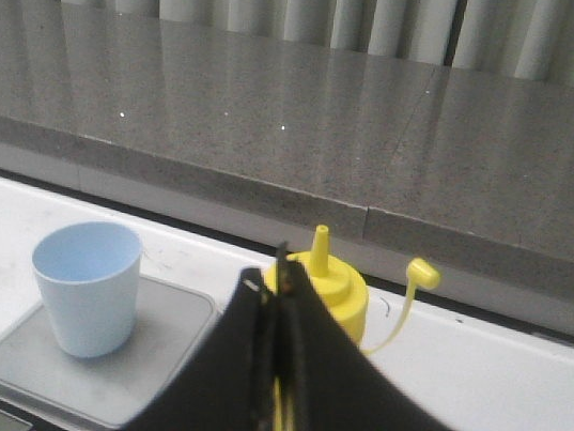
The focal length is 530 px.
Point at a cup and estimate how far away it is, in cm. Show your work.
Position in the image: (86, 262)
Edges: (87, 222), (87, 357)
Size in the image = 357 − 222 = 135 px
True size ≈ 9.9 cm
Distance = focal length × true size ÷ size in the image = 530 × 9.9 ÷ 135 = 38.9 cm
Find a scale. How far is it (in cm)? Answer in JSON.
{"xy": [28, 385], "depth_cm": 37.5}
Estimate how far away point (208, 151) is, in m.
0.61
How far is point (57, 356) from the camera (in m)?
0.40
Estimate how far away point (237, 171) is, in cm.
57.2
